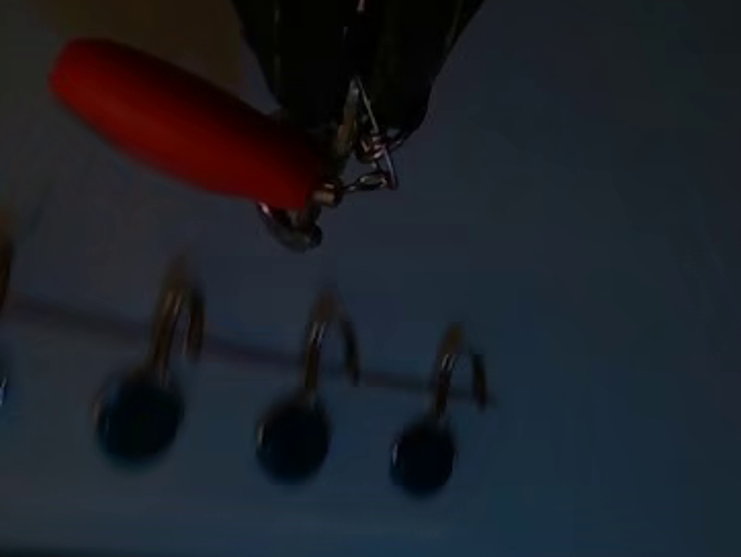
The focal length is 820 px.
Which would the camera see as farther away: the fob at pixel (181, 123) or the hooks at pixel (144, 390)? hooks
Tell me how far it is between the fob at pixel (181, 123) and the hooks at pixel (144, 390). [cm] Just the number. 7.6
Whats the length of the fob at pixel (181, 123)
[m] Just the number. 0.043
